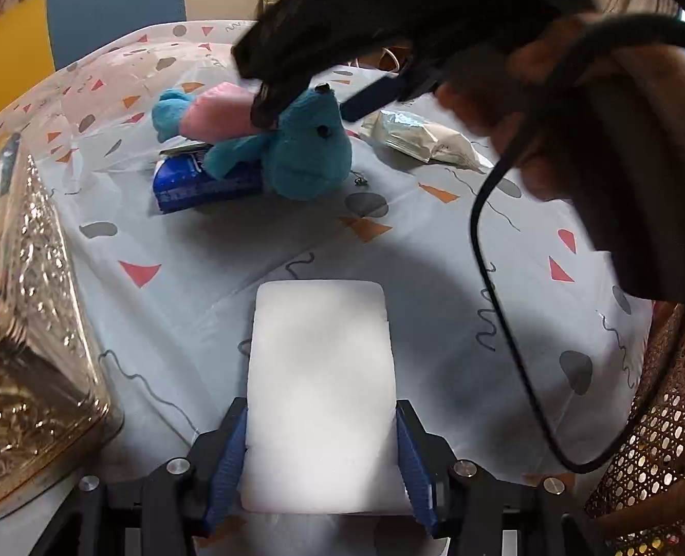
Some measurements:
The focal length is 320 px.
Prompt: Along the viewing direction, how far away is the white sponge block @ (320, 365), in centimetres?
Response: I'd estimate 12.0 cm.

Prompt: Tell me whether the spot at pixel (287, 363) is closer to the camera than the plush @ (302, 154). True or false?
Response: true

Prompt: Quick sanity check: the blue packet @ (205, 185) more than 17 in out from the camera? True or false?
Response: false

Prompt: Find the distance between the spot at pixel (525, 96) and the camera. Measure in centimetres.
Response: About 8.3 cm.

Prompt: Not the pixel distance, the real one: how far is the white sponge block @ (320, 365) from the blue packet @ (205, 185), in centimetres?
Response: approx 14.8 cm

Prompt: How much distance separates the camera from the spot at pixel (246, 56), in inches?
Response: It's about 3.9 in away.

